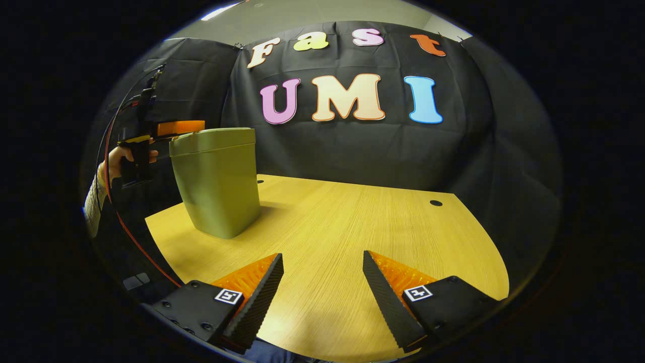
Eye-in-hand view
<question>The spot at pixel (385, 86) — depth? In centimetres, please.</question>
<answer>55.9 centimetres</answer>
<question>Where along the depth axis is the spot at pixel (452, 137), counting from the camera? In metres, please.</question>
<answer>0.525 metres</answer>
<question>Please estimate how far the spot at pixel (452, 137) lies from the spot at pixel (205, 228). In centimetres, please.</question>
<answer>99.1 centimetres</answer>
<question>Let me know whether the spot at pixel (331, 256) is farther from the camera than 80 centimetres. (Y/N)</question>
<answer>N</answer>
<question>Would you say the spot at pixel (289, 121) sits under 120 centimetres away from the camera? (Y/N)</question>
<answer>Y</answer>
